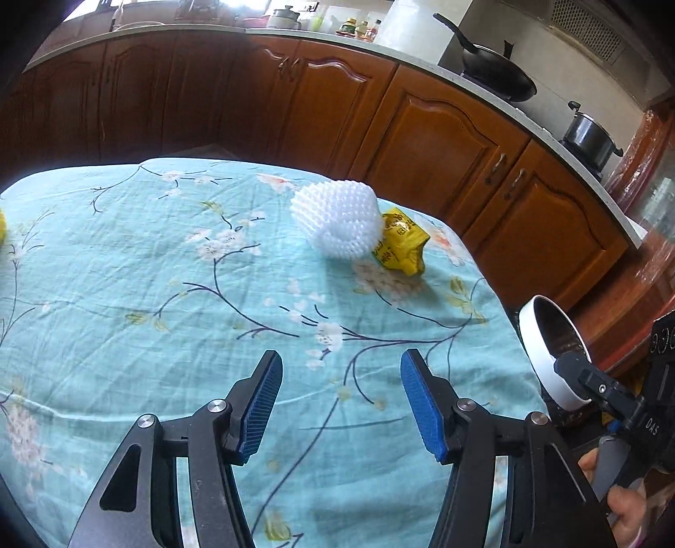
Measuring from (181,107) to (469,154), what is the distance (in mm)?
1288

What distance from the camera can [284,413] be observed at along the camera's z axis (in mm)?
151

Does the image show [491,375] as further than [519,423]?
Yes

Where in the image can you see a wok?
[498, 75]

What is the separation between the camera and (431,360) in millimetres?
216

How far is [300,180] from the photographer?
34.5cm

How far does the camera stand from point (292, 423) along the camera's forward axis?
149 mm

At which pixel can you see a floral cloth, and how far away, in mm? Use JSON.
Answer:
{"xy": [127, 269], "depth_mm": 166}

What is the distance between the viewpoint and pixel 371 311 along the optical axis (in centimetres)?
23.0

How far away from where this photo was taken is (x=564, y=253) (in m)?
0.561

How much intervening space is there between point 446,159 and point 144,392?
2.731ft

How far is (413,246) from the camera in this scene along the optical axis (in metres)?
0.248

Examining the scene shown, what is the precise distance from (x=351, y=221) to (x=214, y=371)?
0.162 meters

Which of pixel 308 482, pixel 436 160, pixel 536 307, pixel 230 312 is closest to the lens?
pixel 308 482

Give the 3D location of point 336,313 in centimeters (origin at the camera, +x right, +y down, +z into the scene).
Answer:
(-0.5, 2.1, 21.6)

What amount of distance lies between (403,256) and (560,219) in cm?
64.6

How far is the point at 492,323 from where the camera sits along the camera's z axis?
0.908 feet

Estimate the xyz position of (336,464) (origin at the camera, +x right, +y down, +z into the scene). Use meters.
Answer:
(-0.003, 0.111, 0.138)

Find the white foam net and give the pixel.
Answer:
(338, 220)

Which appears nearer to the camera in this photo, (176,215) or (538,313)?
(176,215)

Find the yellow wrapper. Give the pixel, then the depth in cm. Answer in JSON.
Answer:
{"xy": [401, 247], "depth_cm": 25.2}
